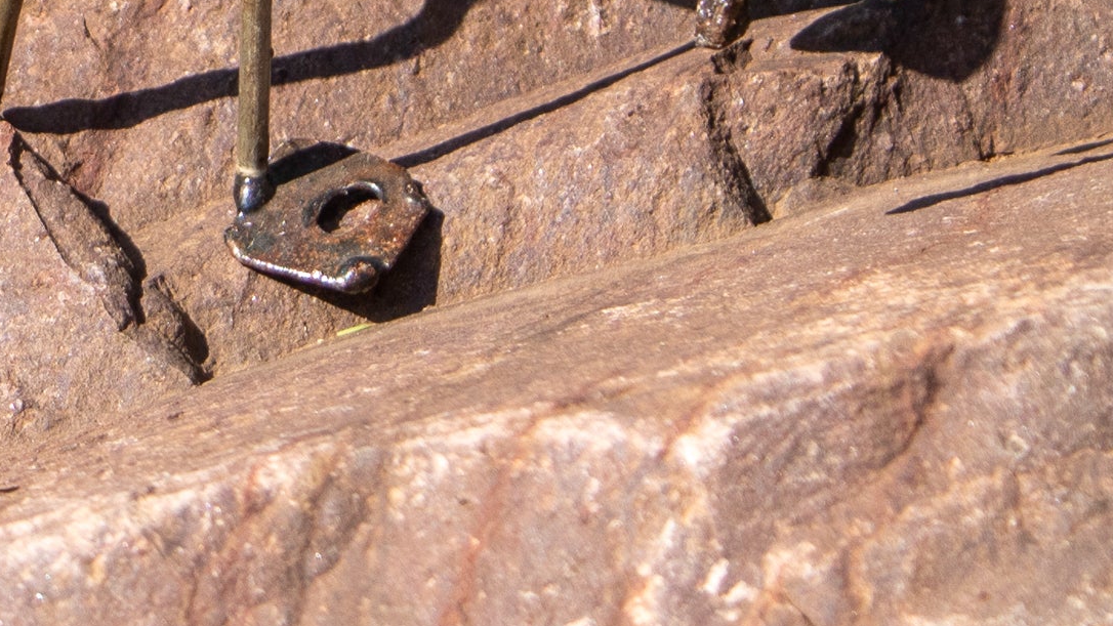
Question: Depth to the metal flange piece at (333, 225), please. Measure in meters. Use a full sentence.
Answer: The range from the camera to the metal flange piece at (333, 225) is 0.559 meters.

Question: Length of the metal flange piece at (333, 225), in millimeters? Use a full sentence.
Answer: In the real world, the longest dimension of the metal flange piece at (333, 225) is about 23 millimeters.

